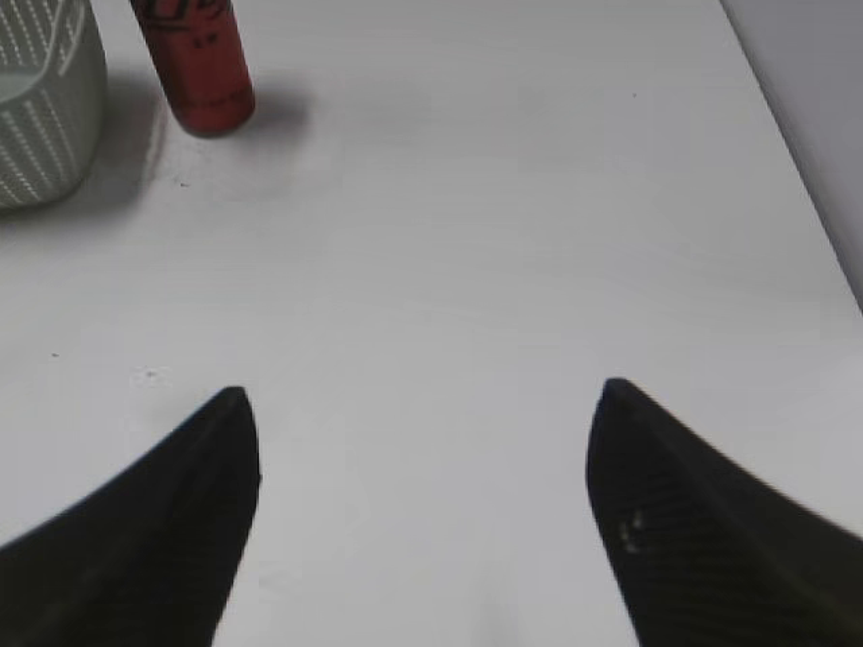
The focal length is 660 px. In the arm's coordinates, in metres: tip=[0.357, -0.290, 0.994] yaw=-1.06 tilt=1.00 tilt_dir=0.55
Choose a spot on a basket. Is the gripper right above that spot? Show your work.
Basket: at (51, 54)
Going straight down, the gripper lands at: (449, 611)
Offset right in the picture ≈ -0.219 m
Offset up in the picture ≈ 0.287 m
Picture right, in the arm's axes = (cos(yaw), sin(yaw)) = (cos(-1.06), sin(-1.06)) = (0.489, -0.872)
Picture up, in the arm's axes = (-sin(yaw), cos(yaw)) = (0.872, 0.489)
Move = offset right × picture right + offset up × picture up = -0.219 × (0.489, -0.872) + 0.287 × (0.872, 0.489) = (0.143, 0.331) m
Target = tip + move = (0.357, -0.290) + (0.143, 0.331) = (0.500, 0.041) m
Length of the move = √(0.143² + 0.331²) = 0.361 m
Lined up (within 0.02 m)? 0.361 ≥ 0.02, so no
